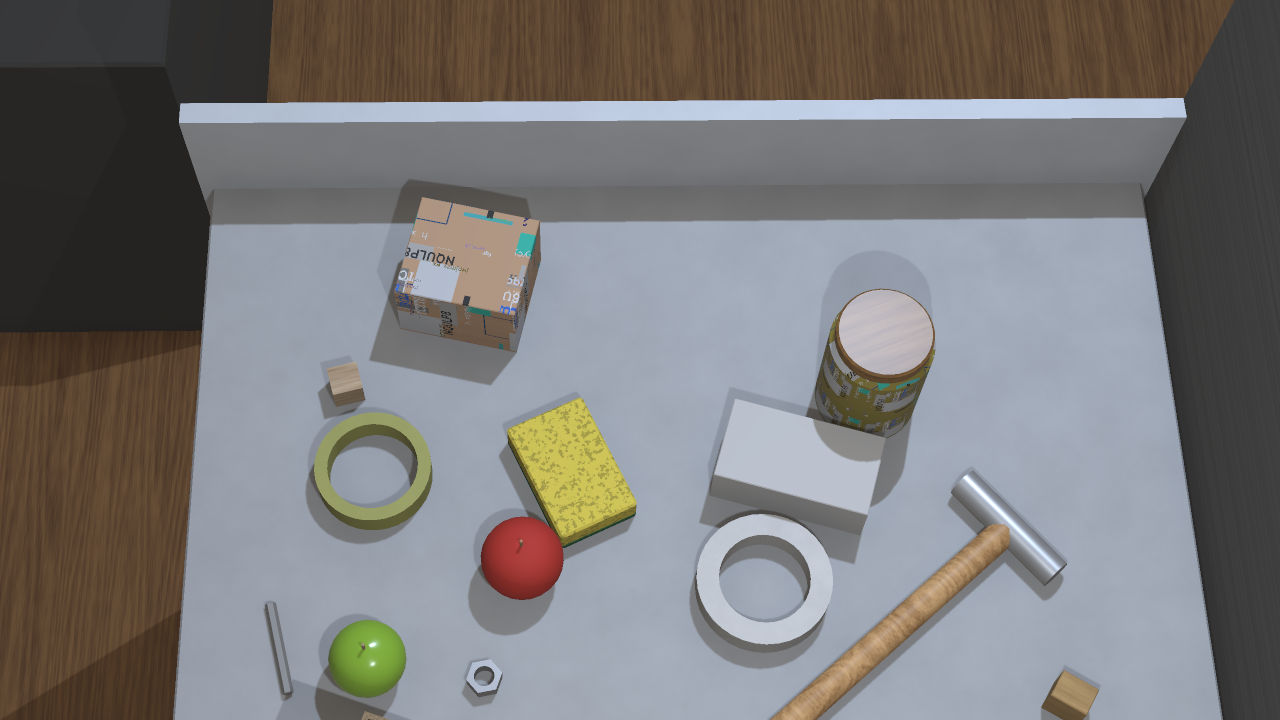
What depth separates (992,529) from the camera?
166.4 centimetres

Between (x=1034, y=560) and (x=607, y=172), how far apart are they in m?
0.512

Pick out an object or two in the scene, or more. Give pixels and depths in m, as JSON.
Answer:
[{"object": "jar", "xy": [875, 362], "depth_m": 1.605}, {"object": "nut", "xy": [484, 667], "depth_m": 1.615}]

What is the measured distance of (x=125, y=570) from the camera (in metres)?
2.620

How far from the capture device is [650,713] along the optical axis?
1.613 m

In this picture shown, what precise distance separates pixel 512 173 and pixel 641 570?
386 mm

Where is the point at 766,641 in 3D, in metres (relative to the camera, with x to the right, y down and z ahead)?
(0.103, 0.229, 1.617)

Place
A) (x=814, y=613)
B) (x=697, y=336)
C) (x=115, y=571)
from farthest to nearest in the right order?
(x=115, y=571) > (x=697, y=336) > (x=814, y=613)

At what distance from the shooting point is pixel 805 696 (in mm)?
1598

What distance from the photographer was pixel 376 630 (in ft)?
5.186

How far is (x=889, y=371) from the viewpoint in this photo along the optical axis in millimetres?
1602

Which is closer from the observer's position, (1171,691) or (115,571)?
(1171,691)

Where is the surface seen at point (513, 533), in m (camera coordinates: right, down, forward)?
(-0.102, 0.141, 1.610)

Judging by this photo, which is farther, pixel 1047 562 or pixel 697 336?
pixel 697 336

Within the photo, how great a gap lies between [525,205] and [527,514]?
0.299 meters

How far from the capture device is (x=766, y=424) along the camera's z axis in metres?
1.670

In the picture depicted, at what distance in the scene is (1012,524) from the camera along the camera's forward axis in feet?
5.458

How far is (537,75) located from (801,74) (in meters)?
0.395
